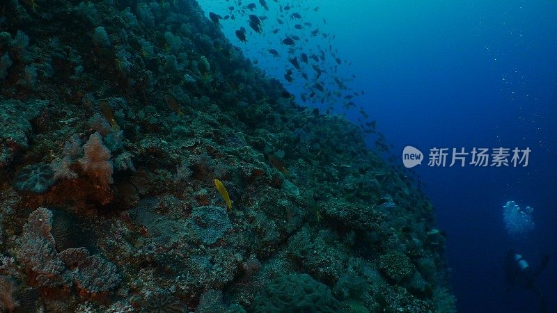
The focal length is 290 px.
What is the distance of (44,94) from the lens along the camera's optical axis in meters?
4.30

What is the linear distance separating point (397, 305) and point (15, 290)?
4966 mm

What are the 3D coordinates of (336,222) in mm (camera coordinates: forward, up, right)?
(5750, -1308, 1143)

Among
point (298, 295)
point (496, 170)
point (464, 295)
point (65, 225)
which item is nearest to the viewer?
point (65, 225)

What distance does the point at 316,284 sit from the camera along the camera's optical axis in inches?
160

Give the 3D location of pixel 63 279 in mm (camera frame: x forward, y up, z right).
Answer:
(2834, -1198, -2082)

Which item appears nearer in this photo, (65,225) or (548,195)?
(65,225)

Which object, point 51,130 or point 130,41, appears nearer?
point 51,130

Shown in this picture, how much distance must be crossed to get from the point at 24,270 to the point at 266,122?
685cm

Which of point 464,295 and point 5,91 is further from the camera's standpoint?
point 464,295

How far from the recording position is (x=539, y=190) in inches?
1918

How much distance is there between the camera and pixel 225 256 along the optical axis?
12.7 feet

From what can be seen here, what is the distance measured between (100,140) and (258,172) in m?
2.50

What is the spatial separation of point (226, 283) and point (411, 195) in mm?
11314

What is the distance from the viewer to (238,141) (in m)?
5.77

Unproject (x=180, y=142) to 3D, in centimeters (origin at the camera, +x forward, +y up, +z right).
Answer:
(495, 24, -165)

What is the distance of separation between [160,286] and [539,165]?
7204 cm

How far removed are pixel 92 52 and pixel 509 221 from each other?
4650cm

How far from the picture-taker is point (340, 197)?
773 centimetres

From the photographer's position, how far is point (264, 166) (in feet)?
17.6

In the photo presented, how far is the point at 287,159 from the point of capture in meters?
8.16

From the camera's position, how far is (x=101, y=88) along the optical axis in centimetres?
510

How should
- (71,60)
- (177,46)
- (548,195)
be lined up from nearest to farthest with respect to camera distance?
(71,60) < (177,46) < (548,195)
